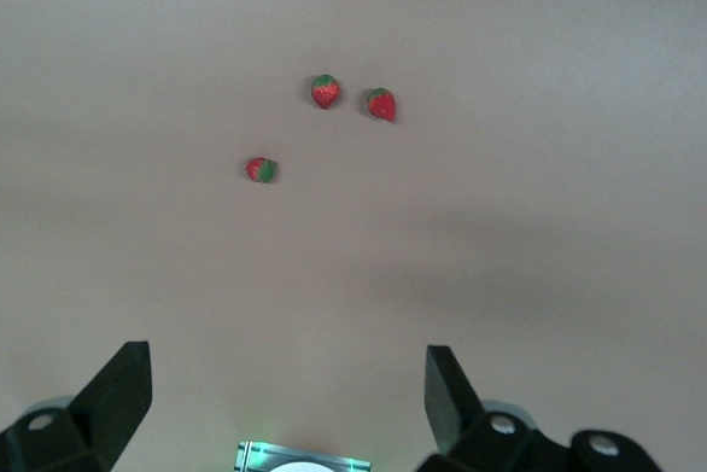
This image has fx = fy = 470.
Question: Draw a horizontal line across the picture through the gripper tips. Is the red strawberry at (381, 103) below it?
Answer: No.

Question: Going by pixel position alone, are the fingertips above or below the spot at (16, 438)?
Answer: The fingertips appear above the spot at (16, 438) in the photo.

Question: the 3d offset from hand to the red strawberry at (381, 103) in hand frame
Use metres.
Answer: Shift 0.080m to the right, 0.108m up and 0.380m forward.

